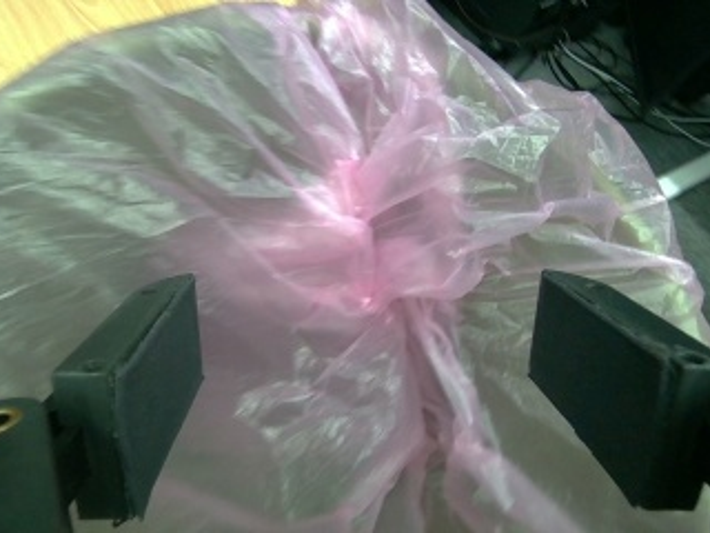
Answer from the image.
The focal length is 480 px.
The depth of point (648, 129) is 1.63 m.
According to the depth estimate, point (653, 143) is 1.60 m from the camera.
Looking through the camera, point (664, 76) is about 1.43 m away.
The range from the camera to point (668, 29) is 1.46 m.
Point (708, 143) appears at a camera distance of 1.64 m.
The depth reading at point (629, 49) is 1.64 m.
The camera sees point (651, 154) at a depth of 1.57 m.
